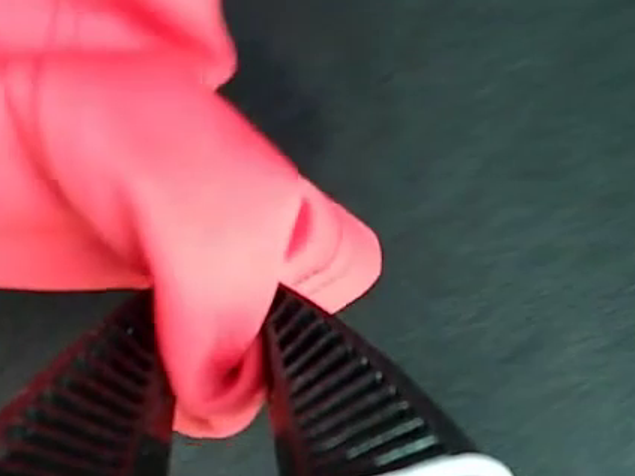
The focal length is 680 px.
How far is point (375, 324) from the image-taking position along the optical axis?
0.172 metres

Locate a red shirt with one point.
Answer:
[45, 71]

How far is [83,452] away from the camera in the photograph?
0.086 metres

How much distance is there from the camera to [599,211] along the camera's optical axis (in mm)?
153

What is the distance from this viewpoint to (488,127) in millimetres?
138

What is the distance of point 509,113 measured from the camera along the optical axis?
0.446ft

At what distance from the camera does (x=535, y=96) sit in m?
0.134

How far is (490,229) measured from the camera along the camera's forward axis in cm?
15.3

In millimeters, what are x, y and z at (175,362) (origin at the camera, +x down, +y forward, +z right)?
(20, 108, -22)

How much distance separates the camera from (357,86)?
0.131 meters

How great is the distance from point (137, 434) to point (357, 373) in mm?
32

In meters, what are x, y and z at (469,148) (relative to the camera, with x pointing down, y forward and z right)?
(-0.018, 0.141, 0.031)
